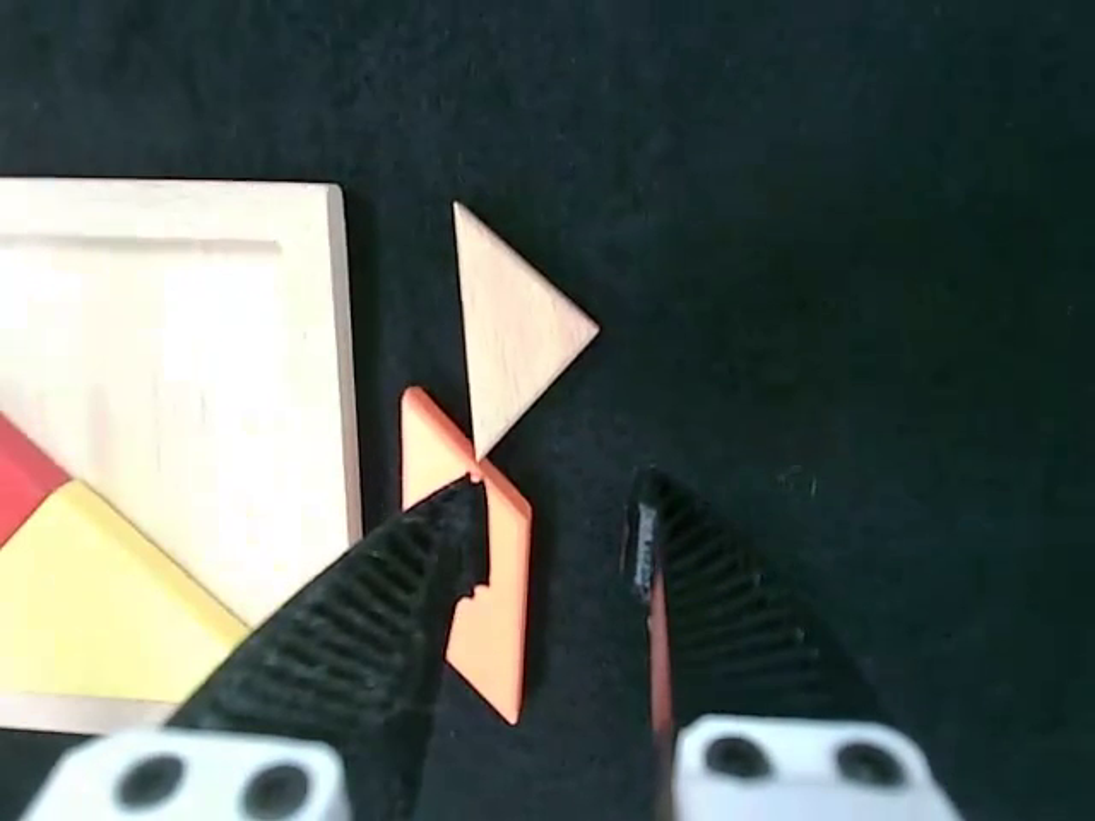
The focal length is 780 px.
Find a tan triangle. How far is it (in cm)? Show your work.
Pixel: (505, 324)
Edges: (463, 331), (591, 319)
Size in pixels = sqrt((591 - 463)^2 + (331 - 319)^2) = 129 px
True size: about 2.4 cm
Depth = focal length * true size / size in pixels = 780 * 2.4 / 129 = 14.5 cm
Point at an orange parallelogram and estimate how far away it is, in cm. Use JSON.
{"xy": [488, 601], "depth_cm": 16.1}
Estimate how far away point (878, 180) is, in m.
0.139
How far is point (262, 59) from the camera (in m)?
0.140
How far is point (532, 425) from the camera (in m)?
0.155
